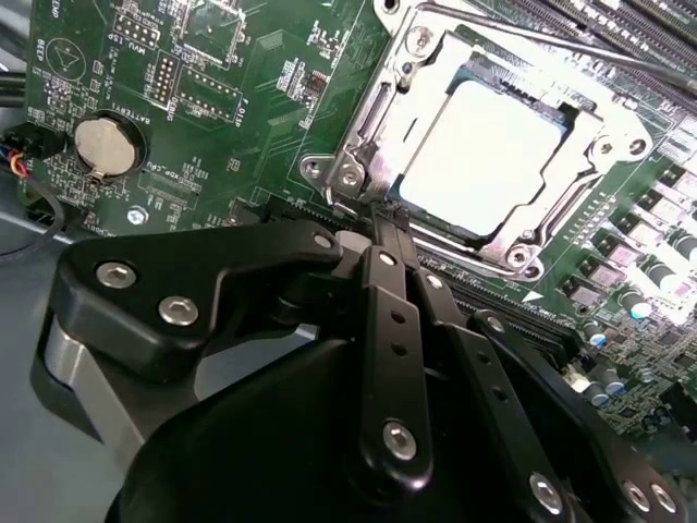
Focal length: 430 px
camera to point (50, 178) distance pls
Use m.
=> 0.157 m, roughly.
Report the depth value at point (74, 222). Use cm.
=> Its depth is about 15.9 cm.
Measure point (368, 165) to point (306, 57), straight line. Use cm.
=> That's roughly 3.8 cm.
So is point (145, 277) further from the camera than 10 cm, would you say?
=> No.
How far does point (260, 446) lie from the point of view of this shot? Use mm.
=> Around 62 mm.
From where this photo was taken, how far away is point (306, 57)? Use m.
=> Roughly 0.133 m from the viewpoint.
